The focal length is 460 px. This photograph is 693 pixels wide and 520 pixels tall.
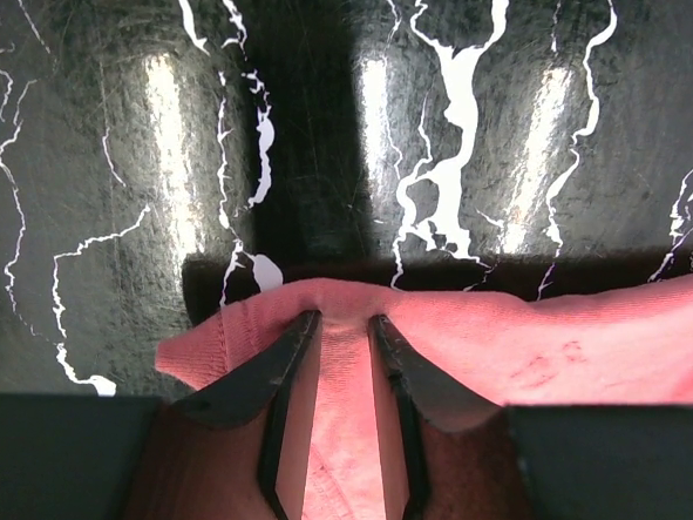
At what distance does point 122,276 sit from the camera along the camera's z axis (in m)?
0.134

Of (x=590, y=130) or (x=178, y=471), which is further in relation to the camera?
(x=590, y=130)

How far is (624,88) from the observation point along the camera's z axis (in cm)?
12.3

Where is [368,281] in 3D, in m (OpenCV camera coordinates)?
(0.007, 0.007, 0.146)

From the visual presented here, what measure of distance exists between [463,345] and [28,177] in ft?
0.447

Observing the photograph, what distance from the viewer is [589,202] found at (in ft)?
0.463

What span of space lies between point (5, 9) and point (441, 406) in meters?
0.119

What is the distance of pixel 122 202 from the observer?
0.401 ft

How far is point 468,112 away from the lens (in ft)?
0.398

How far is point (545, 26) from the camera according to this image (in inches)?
4.42

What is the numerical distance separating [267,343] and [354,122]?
0.197ft

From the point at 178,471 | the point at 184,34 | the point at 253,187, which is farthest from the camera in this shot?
the point at 253,187

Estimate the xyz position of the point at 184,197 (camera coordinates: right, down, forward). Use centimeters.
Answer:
(-4.4, -1.7, 12.4)

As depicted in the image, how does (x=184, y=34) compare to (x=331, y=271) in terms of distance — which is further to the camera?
(x=331, y=271)

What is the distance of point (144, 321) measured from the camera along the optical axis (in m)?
0.144

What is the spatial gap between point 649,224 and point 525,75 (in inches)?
2.80

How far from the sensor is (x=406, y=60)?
112 mm

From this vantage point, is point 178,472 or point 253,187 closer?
point 178,472

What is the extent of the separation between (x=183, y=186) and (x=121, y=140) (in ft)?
0.060

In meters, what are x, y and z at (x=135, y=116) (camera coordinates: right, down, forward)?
(-0.052, -0.035, 0.111)

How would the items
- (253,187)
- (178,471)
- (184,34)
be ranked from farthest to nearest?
(253,187) > (184,34) > (178,471)

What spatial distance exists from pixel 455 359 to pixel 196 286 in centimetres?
9.0

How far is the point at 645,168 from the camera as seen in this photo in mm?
137
